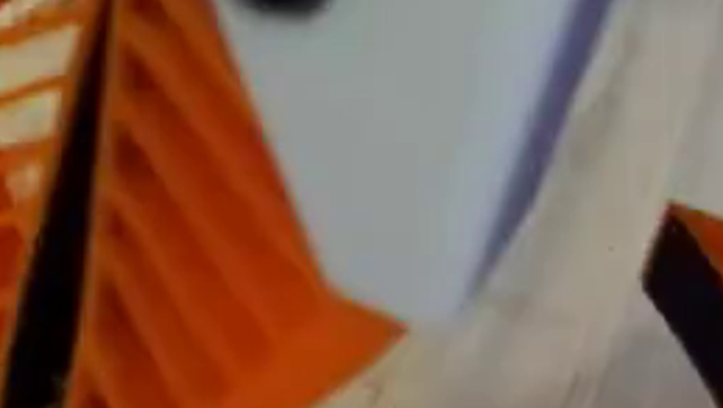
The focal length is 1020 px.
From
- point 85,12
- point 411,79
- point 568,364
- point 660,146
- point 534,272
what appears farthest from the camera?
point 660,146

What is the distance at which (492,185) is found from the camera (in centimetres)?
9.8

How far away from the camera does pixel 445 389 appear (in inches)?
15.55

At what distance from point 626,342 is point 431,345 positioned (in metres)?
0.08

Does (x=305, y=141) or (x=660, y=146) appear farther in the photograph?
(x=660, y=146)

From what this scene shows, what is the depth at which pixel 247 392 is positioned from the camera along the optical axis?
4.88 inches

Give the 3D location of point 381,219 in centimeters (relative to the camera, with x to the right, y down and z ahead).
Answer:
(0.2, 0.2, 10.2)

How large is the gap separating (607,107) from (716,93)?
0.225ft

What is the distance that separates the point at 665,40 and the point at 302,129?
0.59 m

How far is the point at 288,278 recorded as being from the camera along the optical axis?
0.12 metres

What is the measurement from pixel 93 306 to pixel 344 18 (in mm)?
56

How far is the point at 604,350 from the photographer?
42.5cm

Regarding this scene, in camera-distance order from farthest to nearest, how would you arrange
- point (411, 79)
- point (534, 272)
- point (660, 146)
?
point (660, 146) > point (534, 272) > point (411, 79)

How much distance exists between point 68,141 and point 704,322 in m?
0.10

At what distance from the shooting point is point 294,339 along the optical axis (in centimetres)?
11.8

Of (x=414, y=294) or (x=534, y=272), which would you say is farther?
(x=534, y=272)

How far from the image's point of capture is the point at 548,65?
93 millimetres

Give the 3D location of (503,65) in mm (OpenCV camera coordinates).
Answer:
(12, -12, 92)

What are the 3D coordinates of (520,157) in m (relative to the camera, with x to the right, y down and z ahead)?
(0.014, -0.004, 0.099)

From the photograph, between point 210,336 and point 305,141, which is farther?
point 210,336

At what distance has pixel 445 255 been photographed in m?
0.10

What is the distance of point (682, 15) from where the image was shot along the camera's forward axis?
68.7 cm
